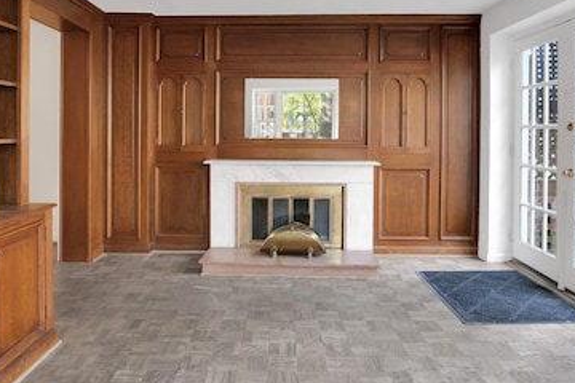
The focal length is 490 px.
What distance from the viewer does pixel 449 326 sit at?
3.52m

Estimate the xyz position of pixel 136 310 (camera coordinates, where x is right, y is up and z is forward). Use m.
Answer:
(-1.13, -0.88, 3.78)

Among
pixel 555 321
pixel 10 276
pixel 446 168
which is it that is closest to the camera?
pixel 10 276

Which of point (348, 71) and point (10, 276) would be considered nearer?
point (10, 276)

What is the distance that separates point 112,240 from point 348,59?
3277mm

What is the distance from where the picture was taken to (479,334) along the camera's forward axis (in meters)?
3.40

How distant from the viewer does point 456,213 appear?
543cm

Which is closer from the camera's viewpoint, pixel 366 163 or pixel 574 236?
pixel 574 236

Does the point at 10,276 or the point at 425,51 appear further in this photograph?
the point at 425,51

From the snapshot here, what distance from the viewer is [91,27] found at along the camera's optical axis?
486 cm

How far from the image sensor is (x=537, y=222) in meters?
4.68

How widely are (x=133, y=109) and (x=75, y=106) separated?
58cm

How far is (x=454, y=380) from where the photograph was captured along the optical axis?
2778 mm

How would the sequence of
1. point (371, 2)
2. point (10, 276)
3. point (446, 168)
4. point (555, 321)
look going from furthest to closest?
point (446, 168)
point (371, 2)
point (555, 321)
point (10, 276)

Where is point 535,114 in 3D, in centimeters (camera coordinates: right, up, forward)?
(235, 74, 454)

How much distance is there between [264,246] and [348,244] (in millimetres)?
931

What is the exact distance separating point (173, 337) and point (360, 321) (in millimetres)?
1304

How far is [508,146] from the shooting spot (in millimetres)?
5023

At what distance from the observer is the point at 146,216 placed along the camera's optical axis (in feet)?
17.8

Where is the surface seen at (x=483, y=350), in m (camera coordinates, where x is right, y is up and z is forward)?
(1.22, -0.97, 3.15)

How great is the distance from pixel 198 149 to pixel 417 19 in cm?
278

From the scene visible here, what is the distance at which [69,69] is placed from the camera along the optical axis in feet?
16.1

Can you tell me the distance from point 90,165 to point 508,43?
4484 mm
